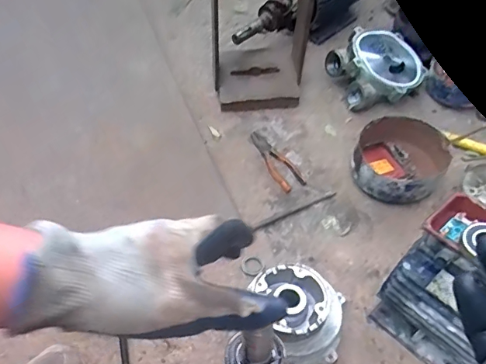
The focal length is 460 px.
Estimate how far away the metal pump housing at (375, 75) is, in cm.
116.6
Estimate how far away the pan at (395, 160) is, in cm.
103.0
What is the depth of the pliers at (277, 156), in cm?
108.4
